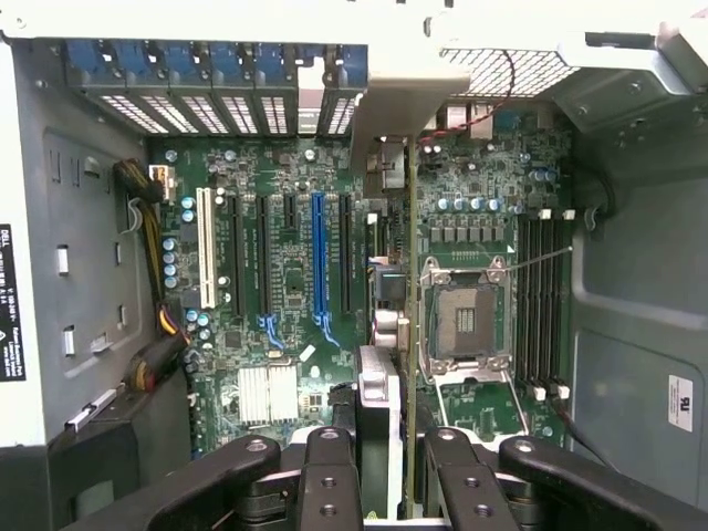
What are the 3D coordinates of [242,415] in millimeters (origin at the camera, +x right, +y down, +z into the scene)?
(-83, 109, 327)

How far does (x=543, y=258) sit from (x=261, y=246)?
22.1 cm

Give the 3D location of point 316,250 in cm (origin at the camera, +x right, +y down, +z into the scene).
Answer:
(-2.7, -1.5, 32.5)

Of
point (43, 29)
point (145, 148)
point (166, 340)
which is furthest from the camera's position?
point (145, 148)

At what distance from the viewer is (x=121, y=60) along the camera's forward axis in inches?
7.76

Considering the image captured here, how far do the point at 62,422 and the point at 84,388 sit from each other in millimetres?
23

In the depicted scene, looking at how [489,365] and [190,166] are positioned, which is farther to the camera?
[489,365]

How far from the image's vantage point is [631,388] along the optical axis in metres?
0.298

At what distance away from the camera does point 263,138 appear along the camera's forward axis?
1.054 feet

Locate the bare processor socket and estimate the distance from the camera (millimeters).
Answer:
[465,321], 348 millimeters

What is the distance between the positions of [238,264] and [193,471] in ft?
0.794

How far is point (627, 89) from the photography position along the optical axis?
0.235 metres

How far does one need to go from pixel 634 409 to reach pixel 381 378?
25.5 centimetres

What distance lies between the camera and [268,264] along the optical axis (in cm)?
32.6

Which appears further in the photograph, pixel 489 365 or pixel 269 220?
pixel 489 365

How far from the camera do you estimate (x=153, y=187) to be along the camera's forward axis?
0.257m

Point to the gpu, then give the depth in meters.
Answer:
(376, 387), 0.129 meters

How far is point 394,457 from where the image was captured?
0.404 feet

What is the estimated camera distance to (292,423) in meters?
0.337
